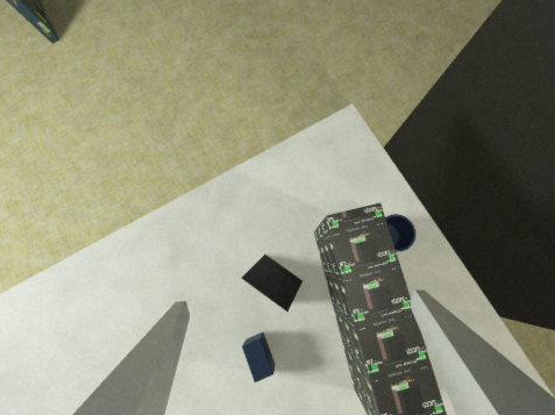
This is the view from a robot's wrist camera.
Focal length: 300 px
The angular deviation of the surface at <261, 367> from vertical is 90°.
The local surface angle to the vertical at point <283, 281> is 25°.
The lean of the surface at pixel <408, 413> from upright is 90°.
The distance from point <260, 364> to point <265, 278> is 12.3 cm.
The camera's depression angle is 79°.
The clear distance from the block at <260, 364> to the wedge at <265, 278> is 6.0 cm.
